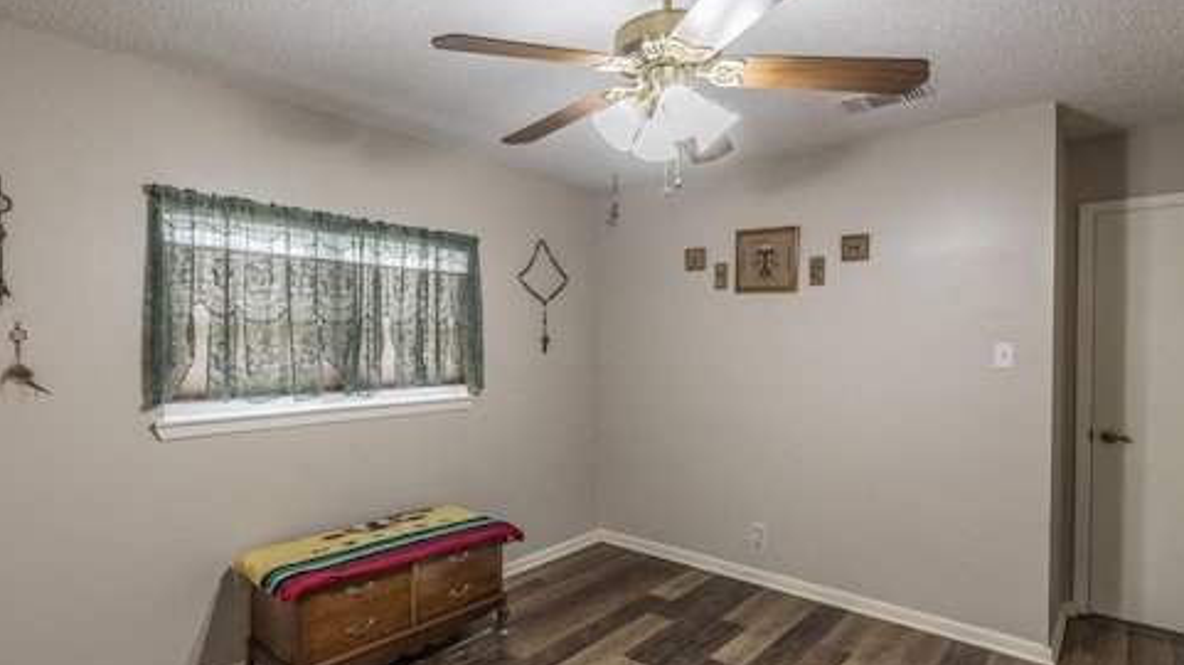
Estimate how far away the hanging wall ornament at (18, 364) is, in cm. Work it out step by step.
Edge pixels: (16, 321), (43, 395)
True size ≈ 25.7 cm
Size in pixels = sqrt((43 - 16)^2 + (395 - 321)^2) = 79 px
Focal length ≈ 650 px
Depth = focal length * true size / size in pixels = 650 * 25.7 / 79 = 211.5 cm
